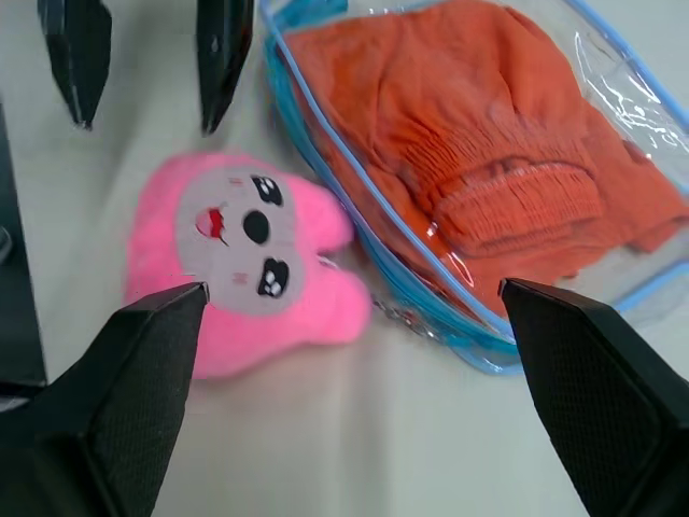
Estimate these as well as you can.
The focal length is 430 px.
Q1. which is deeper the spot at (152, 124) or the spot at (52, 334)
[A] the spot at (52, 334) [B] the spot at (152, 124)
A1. B

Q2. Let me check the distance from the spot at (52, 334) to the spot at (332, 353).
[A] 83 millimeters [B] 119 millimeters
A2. B

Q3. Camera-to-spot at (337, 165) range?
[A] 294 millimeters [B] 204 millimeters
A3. B

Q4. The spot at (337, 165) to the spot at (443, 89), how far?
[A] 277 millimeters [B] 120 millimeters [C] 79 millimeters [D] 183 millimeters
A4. C

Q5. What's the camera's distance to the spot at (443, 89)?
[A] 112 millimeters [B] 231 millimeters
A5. B

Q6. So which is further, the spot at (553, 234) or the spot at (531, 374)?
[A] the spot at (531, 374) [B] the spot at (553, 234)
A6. B

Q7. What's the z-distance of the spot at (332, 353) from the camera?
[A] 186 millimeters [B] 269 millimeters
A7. A

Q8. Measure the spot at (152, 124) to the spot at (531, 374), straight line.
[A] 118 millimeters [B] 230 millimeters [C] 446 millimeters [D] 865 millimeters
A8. B

